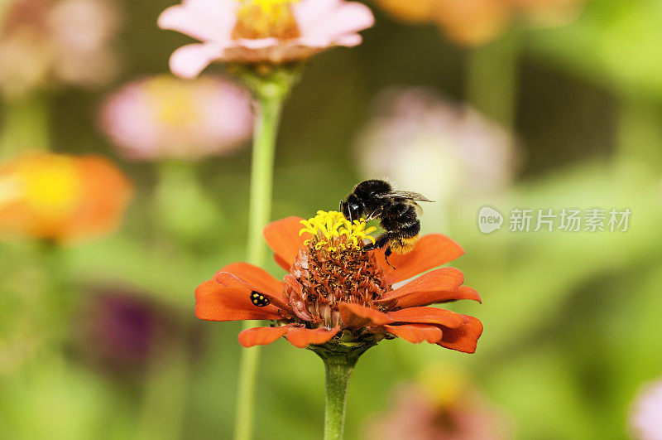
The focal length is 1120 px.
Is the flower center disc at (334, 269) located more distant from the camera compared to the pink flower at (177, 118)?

no

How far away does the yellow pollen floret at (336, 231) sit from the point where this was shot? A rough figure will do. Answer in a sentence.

The depth is 8 inches.

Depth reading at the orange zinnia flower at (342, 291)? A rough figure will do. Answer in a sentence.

It's 8 inches away.

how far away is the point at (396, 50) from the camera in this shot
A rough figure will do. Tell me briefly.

Approximately 25 inches.

